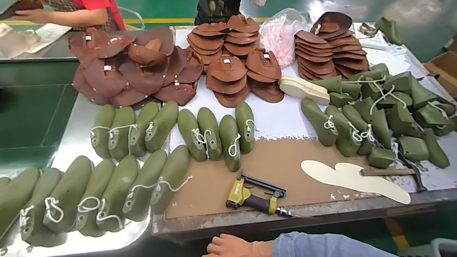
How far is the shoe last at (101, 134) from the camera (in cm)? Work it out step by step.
Edge pixels: (107, 104), (102, 158)
Physical size ~ 22.5 cm
Size in pixels = sqrt((107 - 102)**2 + (158 - 104)**2) = 54 px
Focal length ~ 200 px
Depth = focal length * physical size / size in pixels = 200 * 22.5 / 54 = 83.3 cm
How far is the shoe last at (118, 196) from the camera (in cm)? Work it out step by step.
Edge pixels: (128, 155), (107, 231)
Physical size ~ 27.9 cm
Size in pixels = sqrt((128 - 107)**2 + (231 - 155)**2) = 79 px
Depth = focal length * physical size / size in pixels = 200 * 27.9 / 79 = 70.6 cm
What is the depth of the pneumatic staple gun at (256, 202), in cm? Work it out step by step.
Edge pixels: (230, 190), (294, 216)
Physical size ~ 24.6 cm
Size in pixels = sqrt((294 - 230)**2 + (216 - 190)**2) = 69 px
Depth = focal length * physical size / size in pixels = 200 * 24.6 / 69 = 71.3 cm
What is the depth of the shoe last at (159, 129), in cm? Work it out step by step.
Edge pixels: (175, 102), (147, 150)
Physical size ~ 24.0 cm
Size in pixels = sqrt((175 - 147)**2 + (150 - 102)**2) = 56 px
Depth = focal length * physical size / size in pixels = 200 * 24.0 / 56 = 85.7 cm
